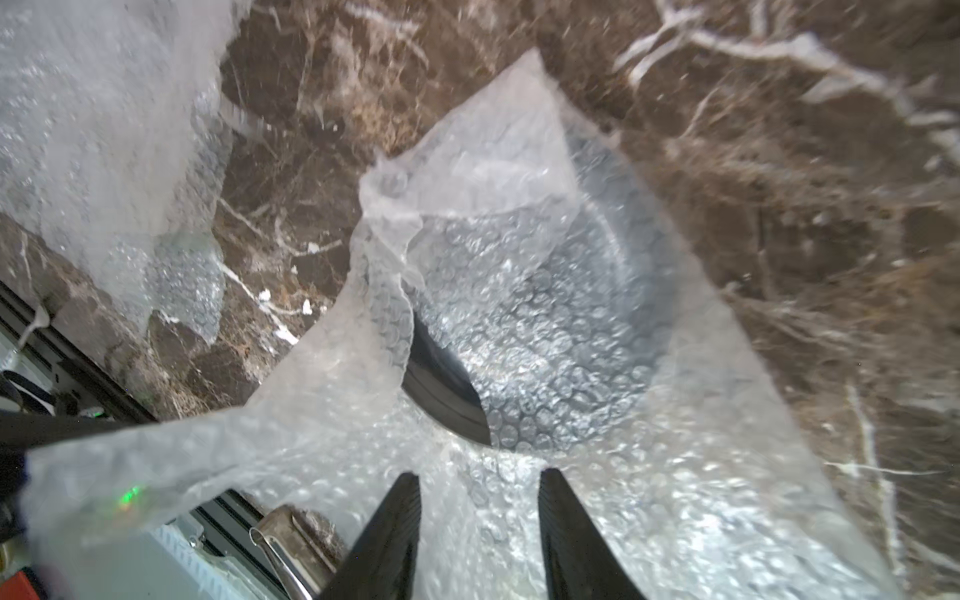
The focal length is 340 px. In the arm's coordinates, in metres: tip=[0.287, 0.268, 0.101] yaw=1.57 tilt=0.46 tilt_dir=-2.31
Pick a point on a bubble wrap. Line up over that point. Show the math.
Bubble wrap: at (665, 498)
Going straight down, the gripper lands at: (535, 381)
Error right in the picture ≈ 0.063 m
Error up in the picture ≈ -0.050 m
Picture right, in the arm's axes = (cos(yaw), sin(yaw)) = (cos(1.57), sin(1.57)) = (0.001, 1.000)
Picture up, in the arm's axes = (-sin(yaw), cos(yaw)) = (-1.000, 0.001)
Move = error right × picture right + error up × picture up = 0.063 × (0.001, 1.000) + (-0.050) × (-1.000, 0.001) = (0.050, 0.063) m
Goal = tip + move = (0.287, 0.268) + (0.050, 0.063) = (0.337, 0.331) m
Length of the move = √(0.050² + 0.063²) = 0.080 m
Lined up to begin with (within 0.02 m)? 0.080 ≥ 0.02, so no
